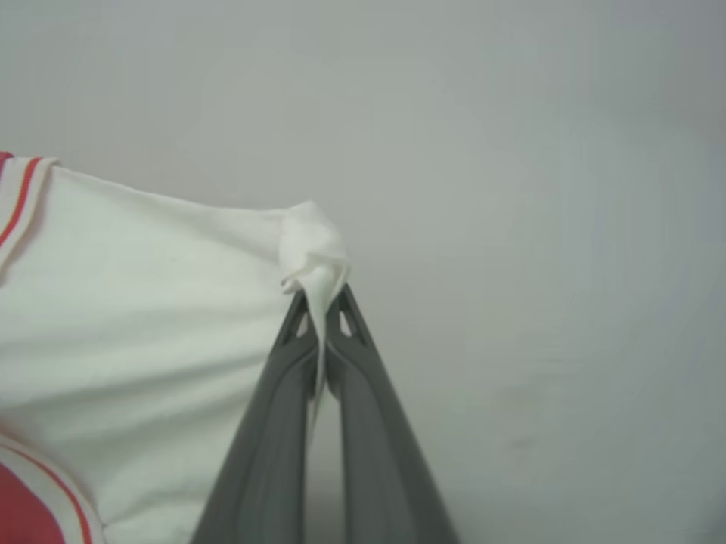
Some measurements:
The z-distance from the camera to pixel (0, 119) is 28 cm.
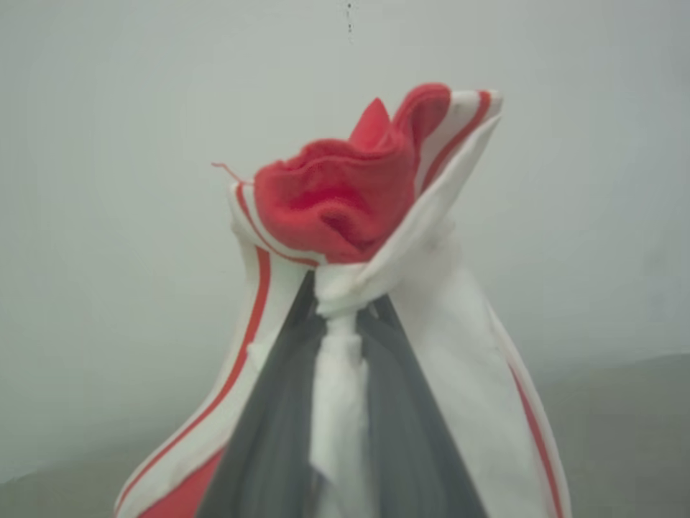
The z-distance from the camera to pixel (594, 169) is 54 cm.
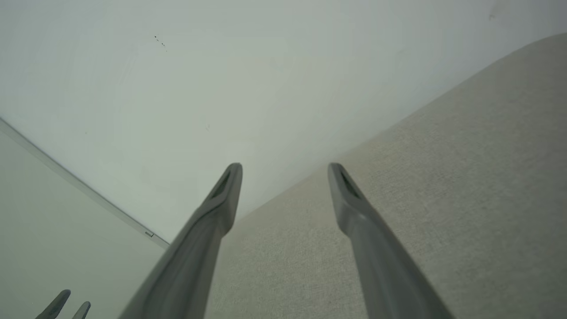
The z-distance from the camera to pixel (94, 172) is 86 cm.
